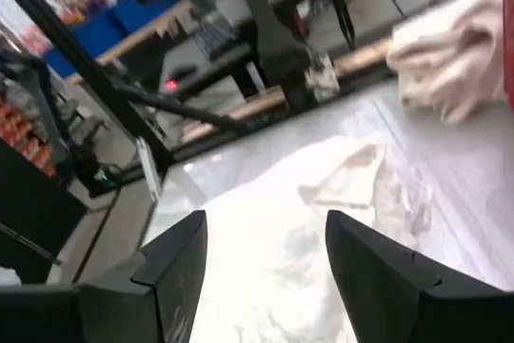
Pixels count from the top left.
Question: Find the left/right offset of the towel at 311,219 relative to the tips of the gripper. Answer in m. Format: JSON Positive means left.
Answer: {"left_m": -0.074}

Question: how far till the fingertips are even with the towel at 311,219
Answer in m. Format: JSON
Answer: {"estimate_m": 0.211}

